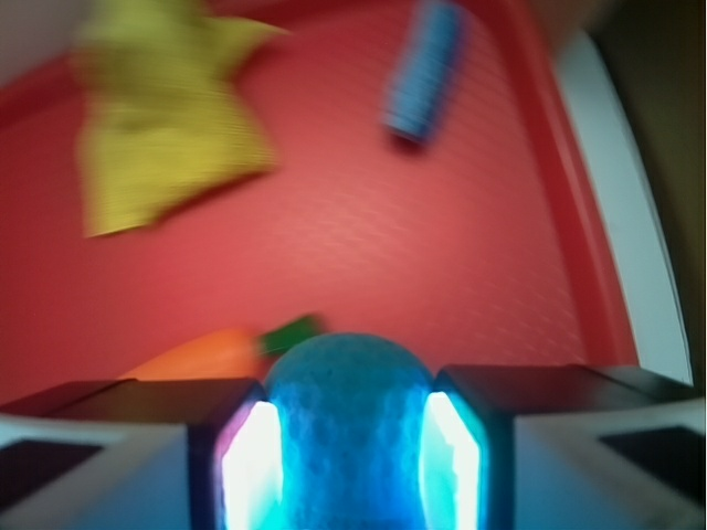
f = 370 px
Tell me the distance from the camera to the spot at (400, 264). [cm] Roughly is fine. Number only.
18
Tell me the distance from the camera to the spot at (306, 96). [cm] Roughly is fine. Number only.
19
Estimate, in the real 3D scene, the distance from the spot at (375, 161) to the spot at (51, 208). [cm] Roughly is fine. Number only.
18
Camera distance of the spot at (285, 203)? [cm] Roughly is fine. Number only.
19
